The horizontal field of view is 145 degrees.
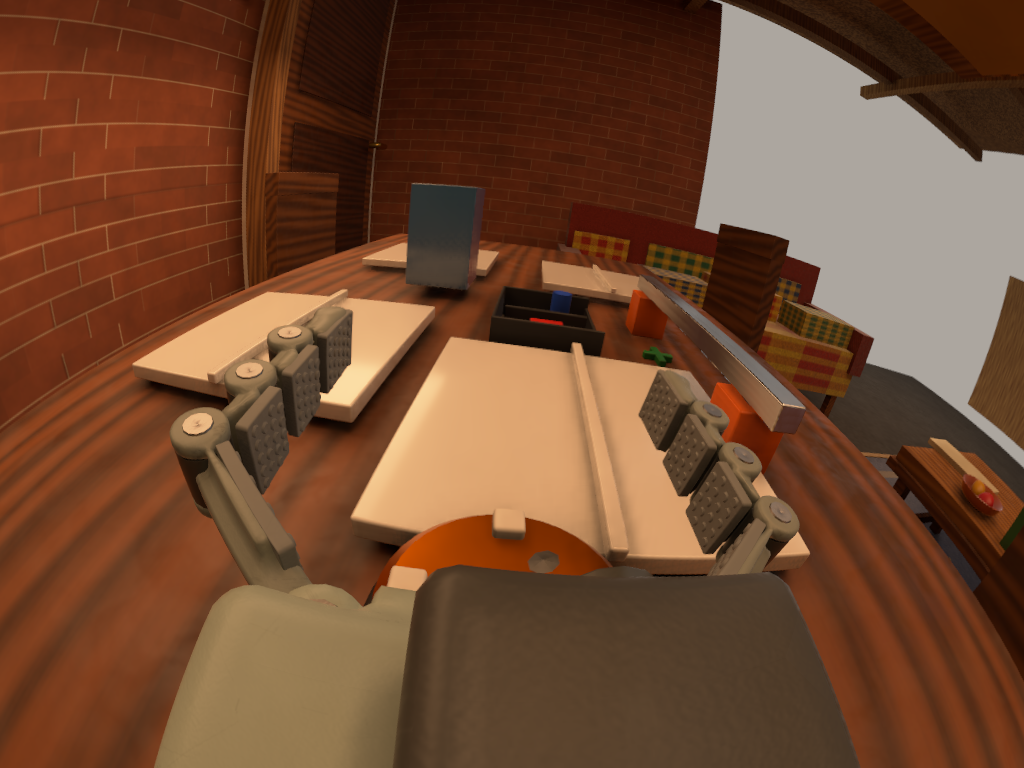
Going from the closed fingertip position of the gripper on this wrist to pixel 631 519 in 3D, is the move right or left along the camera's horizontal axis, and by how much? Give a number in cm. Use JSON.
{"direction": "right", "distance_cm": 6.7}

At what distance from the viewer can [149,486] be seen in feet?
0.611

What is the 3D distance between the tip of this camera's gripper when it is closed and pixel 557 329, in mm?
286

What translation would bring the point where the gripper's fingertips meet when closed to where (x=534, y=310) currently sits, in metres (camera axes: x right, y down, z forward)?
(0.030, -0.084, 0.344)

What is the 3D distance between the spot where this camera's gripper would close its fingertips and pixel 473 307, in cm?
46.9

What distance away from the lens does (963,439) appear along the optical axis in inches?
88.18

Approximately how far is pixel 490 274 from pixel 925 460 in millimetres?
1689

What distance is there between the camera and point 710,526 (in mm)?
101

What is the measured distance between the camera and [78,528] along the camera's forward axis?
134 mm

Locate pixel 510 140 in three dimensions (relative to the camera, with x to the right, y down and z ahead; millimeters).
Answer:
(-12, -1879, 2736)

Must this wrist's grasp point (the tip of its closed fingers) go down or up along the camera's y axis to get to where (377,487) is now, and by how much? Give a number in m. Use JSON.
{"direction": "down", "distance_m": 0.062}

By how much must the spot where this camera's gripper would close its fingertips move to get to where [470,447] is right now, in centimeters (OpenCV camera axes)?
(-2.3, 4.6, 9.7)

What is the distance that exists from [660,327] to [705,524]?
51.1cm

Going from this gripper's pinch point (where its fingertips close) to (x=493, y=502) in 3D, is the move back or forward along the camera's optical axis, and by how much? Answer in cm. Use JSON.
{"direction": "forward", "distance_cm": 5.5}

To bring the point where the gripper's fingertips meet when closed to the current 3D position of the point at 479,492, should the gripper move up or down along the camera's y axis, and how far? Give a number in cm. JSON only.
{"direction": "down", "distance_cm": 6.5}

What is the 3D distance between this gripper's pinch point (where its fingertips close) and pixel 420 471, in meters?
0.102

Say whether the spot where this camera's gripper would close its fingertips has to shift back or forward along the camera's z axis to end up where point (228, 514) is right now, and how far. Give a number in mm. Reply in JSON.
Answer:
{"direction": "back", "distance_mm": 88}

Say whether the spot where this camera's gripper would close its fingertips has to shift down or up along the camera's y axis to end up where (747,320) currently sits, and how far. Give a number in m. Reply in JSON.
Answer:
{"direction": "up", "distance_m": 0.207}

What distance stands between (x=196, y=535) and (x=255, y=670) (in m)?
0.215

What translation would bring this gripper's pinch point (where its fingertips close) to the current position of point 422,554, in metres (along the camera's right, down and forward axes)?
(-0.034, 0.076, 0.001)
